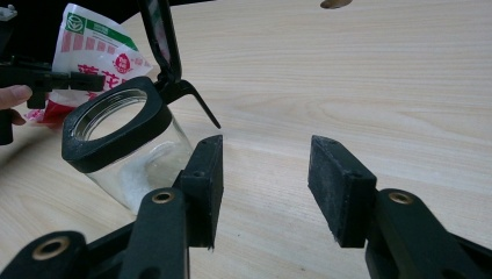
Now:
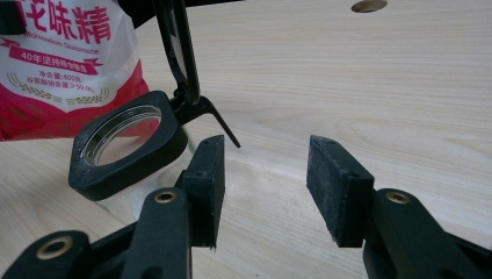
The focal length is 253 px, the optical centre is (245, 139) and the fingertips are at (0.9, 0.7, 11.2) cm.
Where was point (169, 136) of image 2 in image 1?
[155, 112]
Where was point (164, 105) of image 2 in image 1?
[149, 88]
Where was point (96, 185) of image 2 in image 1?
[89, 156]
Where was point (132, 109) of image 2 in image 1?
[120, 93]
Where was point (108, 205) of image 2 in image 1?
[99, 177]
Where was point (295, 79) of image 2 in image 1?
[270, 69]
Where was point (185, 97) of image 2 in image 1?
[168, 78]
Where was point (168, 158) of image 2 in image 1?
[155, 132]
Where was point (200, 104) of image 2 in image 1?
[182, 85]
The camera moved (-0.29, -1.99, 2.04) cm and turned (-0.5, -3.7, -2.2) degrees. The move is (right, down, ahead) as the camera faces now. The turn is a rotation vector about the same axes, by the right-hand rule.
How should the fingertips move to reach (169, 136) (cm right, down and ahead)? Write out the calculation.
Same point in image 1: (155, 112)
Lens distortion: small
With the camera's turn undone = (155, 112) rotated by (0.5, 3.7, 2.2) degrees = (174, 107)
Parallax in y = 107 - 136 = -29 px
Pixels from centre = 107 - 139 = -32 px
Depth = (focal length × move down - pixels from centre × move ahead) / parallax = (253 × (-1.99) - (-32) × 2.04) / (-29) = (-503.47 - (-65.28)) / (-29) = -438.19 / (-29) = 15.1 cm
Right of the camera = (x - centre x) × depth / focal length = (169 - 245) × 15.1 / 253 = -4.5 cm
Down from the camera = (y - centre y) × depth / focal length = (136 - 139) × 15.1 / 253 = -0.2 cm
Offset = (right, down, depth) - fingertips = (-4.5, -0.2, 15.1) - (0.9, 0.7, 11.2) = (-5.4, -0.9, 3.9) cm
Between the fingers? no
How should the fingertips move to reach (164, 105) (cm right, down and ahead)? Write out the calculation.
Same point in image 1: (149, 88)
Lens distortion: small
With the camera's turn undone = (149, 88) rotated by (0.5, 3.7, 2.2) degrees = (169, 84)
Parallax in y = 84 - 105 = -21 px
Pixels from centre = 84 - 139 = -55 px
Depth = (focal length × move down - pixels from centre × move ahead) / parallax = (253 × (-1.99) - (-55) × 2.04) / (-21) = (-503.47 - (-112.2)) / (-21) = -391.27 / (-21) = 18.6 cm
Right of the camera = (x - centre x) × depth / focal length = (164 - 245) × 18.6 / 253 = -6.0 cm
Down from the camera = (y - centre y) × depth / focal length = (105 - 139) × 18.6 / 253 = -2.5 cm
Offset = (right, down, depth) - fingertips = (-6.0, -2.5, 18.6) - (0.9, 0.7, 11.2) = (-6.9, -3.2, 7.4) cm
Between the fingers? no
